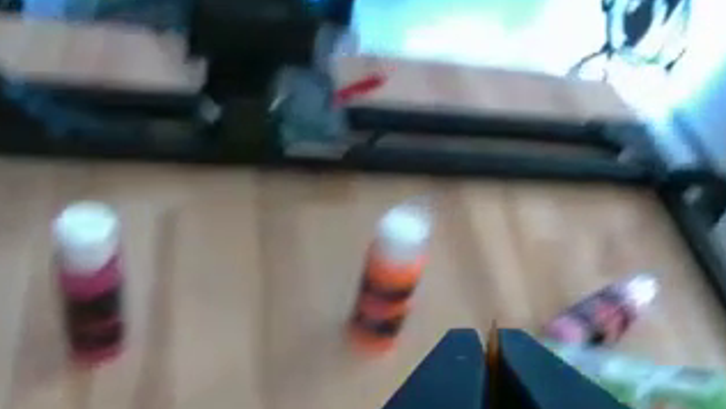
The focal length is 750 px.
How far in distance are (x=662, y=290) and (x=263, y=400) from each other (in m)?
0.32

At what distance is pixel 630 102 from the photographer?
2.426ft

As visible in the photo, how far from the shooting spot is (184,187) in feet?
1.83

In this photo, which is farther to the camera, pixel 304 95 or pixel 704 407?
pixel 304 95

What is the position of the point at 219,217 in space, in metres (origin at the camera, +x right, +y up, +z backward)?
(-0.100, -0.009, -0.541)

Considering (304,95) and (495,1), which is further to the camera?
(495,1)

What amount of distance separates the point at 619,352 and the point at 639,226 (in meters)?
0.15

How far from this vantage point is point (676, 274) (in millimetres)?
578

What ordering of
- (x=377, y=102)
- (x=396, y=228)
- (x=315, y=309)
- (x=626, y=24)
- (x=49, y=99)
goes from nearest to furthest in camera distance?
(x=396, y=228) → (x=315, y=309) → (x=49, y=99) → (x=377, y=102) → (x=626, y=24)

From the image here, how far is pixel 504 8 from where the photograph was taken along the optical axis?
8.823 ft

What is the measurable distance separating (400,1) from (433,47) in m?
0.28

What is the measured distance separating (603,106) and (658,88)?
1973 mm

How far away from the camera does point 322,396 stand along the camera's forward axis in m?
0.45

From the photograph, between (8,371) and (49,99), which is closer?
(8,371)

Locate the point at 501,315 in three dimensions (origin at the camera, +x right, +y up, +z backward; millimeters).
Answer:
(98, -78, -515)

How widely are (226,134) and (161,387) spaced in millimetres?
204

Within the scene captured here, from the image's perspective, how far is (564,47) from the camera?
2.57 metres

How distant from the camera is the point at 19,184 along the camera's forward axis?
0.53 metres

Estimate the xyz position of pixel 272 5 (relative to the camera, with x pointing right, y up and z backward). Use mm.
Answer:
(-57, 128, -498)

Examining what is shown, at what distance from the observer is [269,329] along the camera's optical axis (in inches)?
18.71

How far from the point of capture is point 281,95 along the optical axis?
0.58 meters

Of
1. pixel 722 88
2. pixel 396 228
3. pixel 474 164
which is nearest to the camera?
pixel 396 228

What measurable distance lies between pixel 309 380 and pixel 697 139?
7.196 ft
